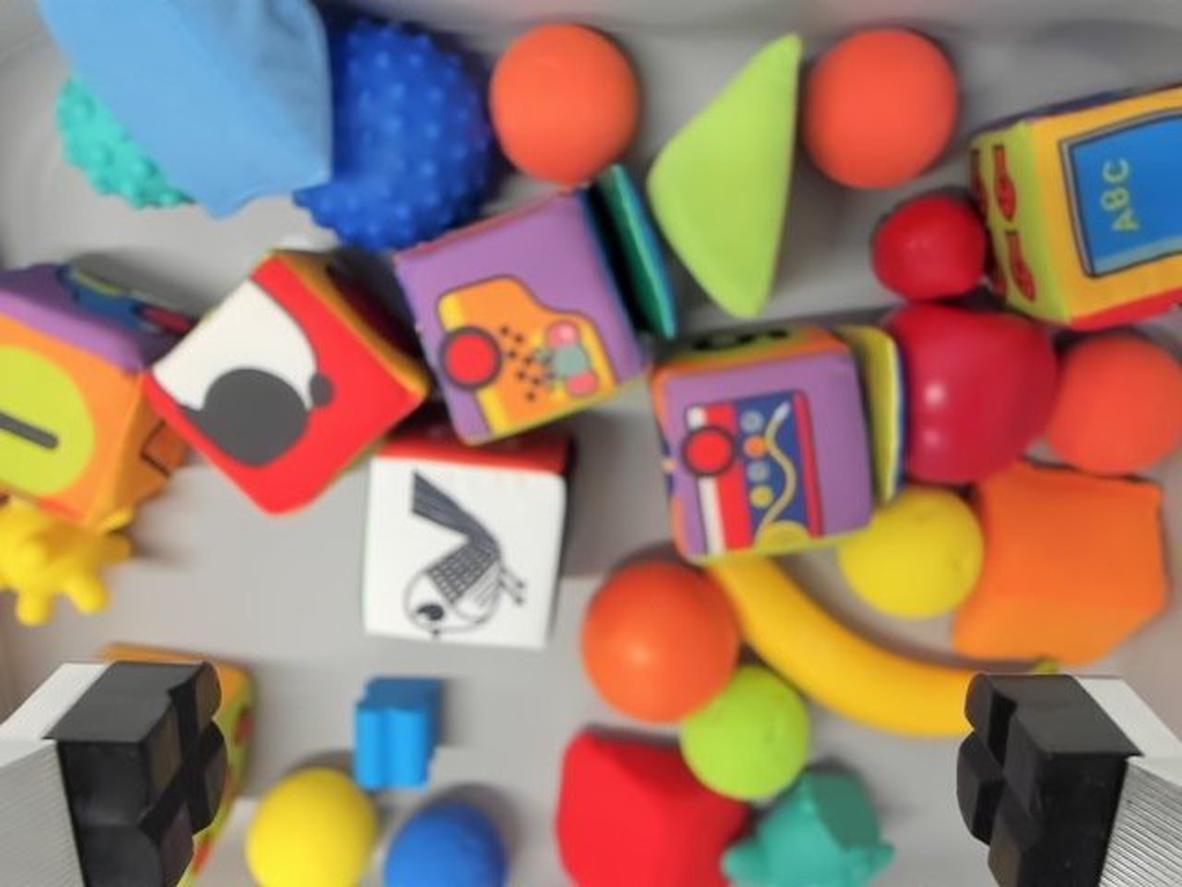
Query: Report the point-to-point distance between the ABC cube at (1090, 206) and the orange block at (1072, 564). Round it.
Result: Approximately 16cm.
Query: In this image, is the small blue brick at (396, 727) narrower than 2cm? (Y/N)
Result: N.
Query: What's the depth to the green wedge at (735, 178)? Round it.
Result: About 34cm from the camera.
Query: Could you tell me how far apart the small blue brick at (396, 727) and the green ball at (745, 734) really are? Round it.
Result: Estimated: 17cm.
Query: Which sits closer to the camera, the yellow ball at (309, 830) or the ABC cube at (1090, 206), in this frame?
Result: The ABC cube, by the look of it.
